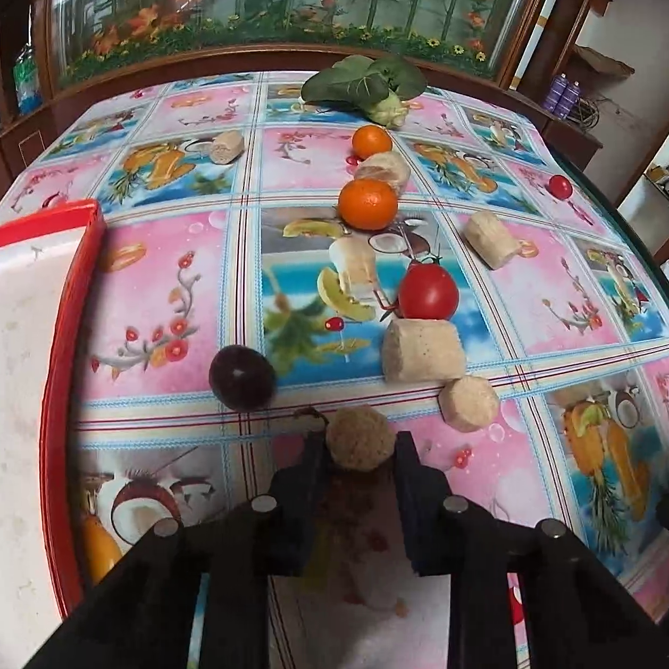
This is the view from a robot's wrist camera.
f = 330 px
Reading the image line by line, starting at the top like a page of text, which of the dark plum at column 242, row 378 or the small tomato at column 560, row 186 comes earlier?
the small tomato
Adding atmospheric haze in post, where far objects fade toward gray, which of the dark plum at column 242, row 378 or the small tomato at column 560, row 186 would fade more toward gray?
the small tomato
When the red tomato at column 428, row 292 is pulled away from the dark plum at column 242, row 378, which side of the red tomato at column 428, row 292 goes last, right or left?
left
If the dark plum at column 242, row 378 were pushed toward the right edge of the photo, would it get horizontally farther from the small tomato at column 560, row 186?
no
If the red tomato at column 428, row 292 were moved to exactly where the small tomato at column 560, row 186 is, would it look smaller in the photo?
yes
Counting objects from the left edge of the photo, would the red tomato at column 428, row 292 be counted before the small tomato at column 560, row 186?
yes
